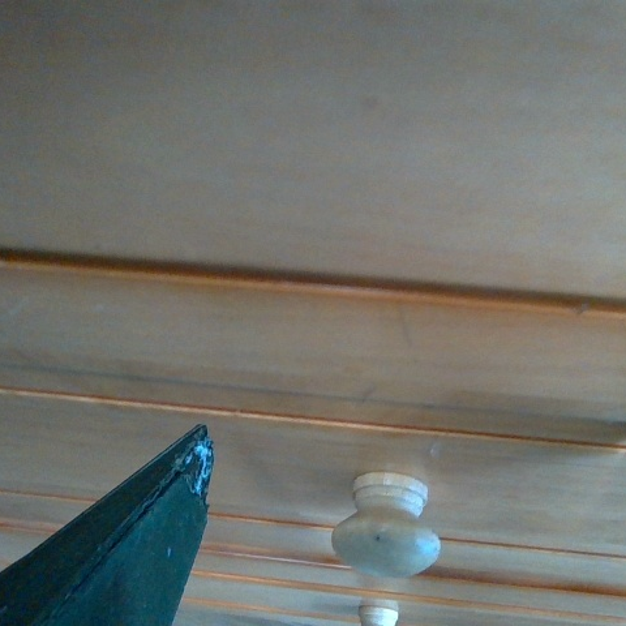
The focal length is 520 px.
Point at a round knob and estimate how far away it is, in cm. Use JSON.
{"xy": [382, 541], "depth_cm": 11.2}
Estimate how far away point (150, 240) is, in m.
0.07
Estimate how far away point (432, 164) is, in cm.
5.9
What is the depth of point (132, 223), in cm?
6.7
